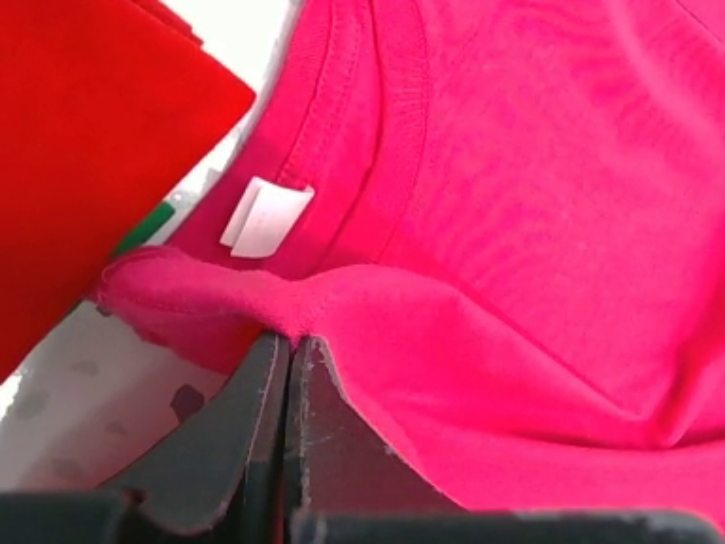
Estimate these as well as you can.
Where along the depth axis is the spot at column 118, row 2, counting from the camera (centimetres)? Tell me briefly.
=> That's 18.4 cm.
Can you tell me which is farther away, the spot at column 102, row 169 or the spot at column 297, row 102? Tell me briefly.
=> The spot at column 297, row 102 lies farther out.
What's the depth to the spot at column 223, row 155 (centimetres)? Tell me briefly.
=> I'd estimate 24.6 cm.
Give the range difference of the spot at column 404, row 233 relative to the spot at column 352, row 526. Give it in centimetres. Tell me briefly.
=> It's 25.2 cm farther away.
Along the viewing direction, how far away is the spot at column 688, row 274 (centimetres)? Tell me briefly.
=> Depth: 36.7 cm.
